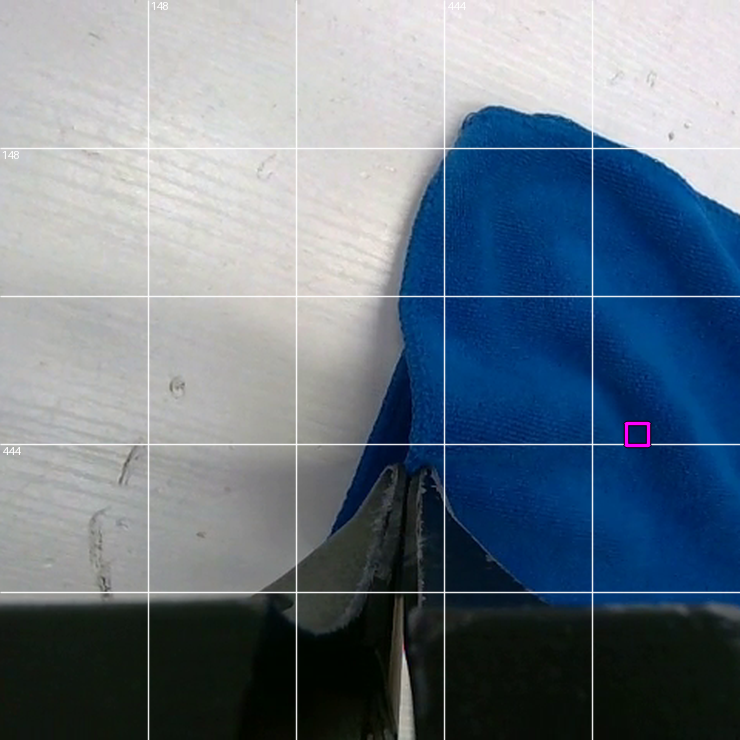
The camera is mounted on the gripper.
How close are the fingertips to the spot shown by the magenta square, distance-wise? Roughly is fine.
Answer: 77 mm
